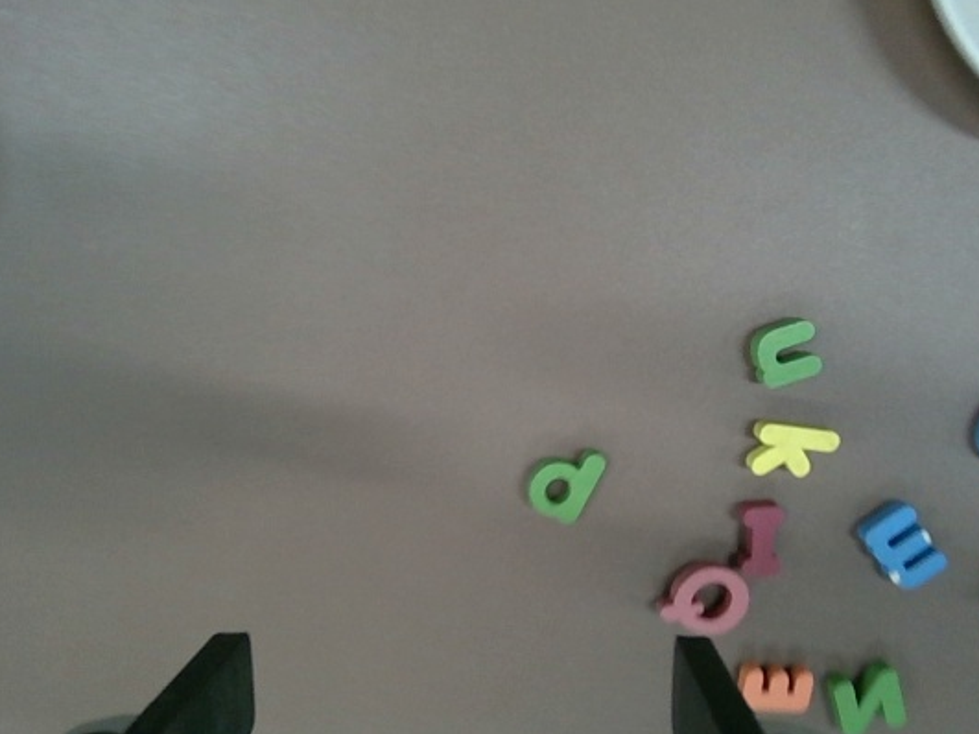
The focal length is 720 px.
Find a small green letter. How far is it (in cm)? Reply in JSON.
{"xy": [561, 482], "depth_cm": 30.2}
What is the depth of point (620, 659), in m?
0.326
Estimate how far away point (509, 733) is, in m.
0.334
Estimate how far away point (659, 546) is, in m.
0.311
